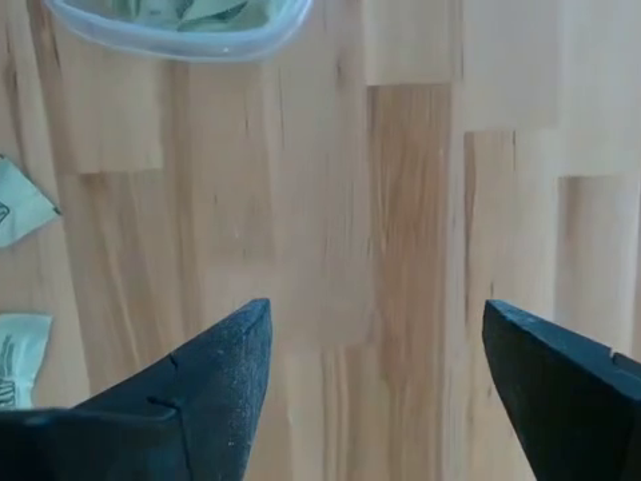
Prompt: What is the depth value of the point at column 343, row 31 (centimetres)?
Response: 18 cm.

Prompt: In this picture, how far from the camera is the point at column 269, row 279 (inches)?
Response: 8 in.

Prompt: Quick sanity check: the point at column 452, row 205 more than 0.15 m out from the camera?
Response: Yes.

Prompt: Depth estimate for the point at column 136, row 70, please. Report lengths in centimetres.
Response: 18 cm.

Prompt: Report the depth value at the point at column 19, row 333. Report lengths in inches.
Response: 7 in.

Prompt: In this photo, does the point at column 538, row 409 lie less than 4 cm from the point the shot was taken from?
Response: No.

